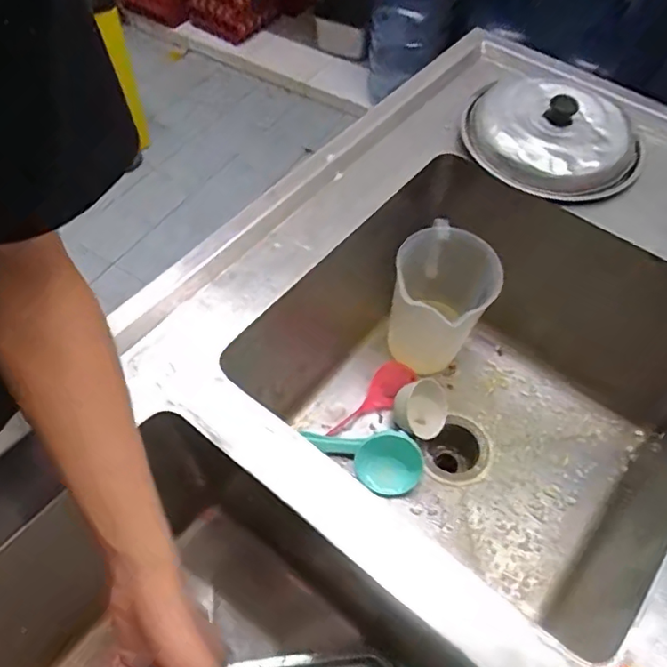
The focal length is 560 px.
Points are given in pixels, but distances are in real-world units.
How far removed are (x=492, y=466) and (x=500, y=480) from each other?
0.024 m

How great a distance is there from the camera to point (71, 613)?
2.254 feet

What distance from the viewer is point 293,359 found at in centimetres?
89.6

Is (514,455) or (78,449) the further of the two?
(514,455)

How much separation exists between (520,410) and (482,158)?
0.402m

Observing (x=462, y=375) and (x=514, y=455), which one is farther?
(x=462, y=375)

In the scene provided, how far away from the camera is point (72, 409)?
389 millimetres

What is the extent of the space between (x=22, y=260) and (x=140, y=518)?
0.194 metres

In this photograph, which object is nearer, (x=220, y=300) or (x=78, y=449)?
(x=78, y=449)

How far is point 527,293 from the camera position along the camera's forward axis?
2.918 feet

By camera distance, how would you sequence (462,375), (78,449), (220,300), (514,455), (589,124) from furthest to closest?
1. (462,375)
2. (514,455)
3. (589,124)
4. (220,300)
5. (78,449)

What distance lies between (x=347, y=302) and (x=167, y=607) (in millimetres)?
594

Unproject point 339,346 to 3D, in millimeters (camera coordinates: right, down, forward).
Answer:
(9, 21, 905)

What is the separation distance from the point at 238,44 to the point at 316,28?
0.351 meters

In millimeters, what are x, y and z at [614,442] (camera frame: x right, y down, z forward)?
(428, 166, 846)

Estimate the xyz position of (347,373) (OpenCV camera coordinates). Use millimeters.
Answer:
(22, 66, 902)

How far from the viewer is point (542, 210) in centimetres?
74.9

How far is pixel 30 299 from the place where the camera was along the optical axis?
1.226 ft

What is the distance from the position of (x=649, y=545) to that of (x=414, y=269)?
0.493 m

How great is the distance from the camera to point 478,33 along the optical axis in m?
0.893

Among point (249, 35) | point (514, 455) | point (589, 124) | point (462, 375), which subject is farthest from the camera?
point (249, 35)

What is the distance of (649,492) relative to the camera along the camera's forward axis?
0.778m

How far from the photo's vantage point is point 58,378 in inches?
15.19
